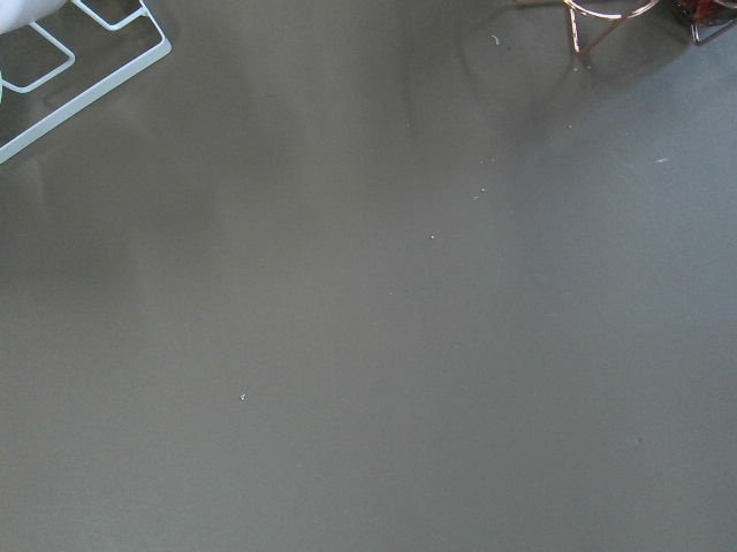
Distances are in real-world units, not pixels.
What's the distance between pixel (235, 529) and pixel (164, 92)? Straight-line distance, pixel (235, 529) to pixel (164, 92): 305 millimetres.
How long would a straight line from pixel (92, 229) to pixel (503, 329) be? distance from pixel (92, 229) to pixel (503, 329) is roughly 292 millimetres
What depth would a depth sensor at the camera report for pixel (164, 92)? The image puts pixel (164, 92) at a depth of 367 millimetres.
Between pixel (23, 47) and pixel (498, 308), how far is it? The real-world distance between pixel (498, 308) and pixel (23, 47) is approximately 370 millimetres.
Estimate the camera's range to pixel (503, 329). The range from the camera to pixel (503, 329) is 379 millimetres.
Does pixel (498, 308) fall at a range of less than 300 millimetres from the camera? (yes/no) no
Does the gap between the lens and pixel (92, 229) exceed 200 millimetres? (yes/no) yes
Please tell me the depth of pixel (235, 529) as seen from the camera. Pixel (235, 529) lies at roughly 369 millimetres from the camera.
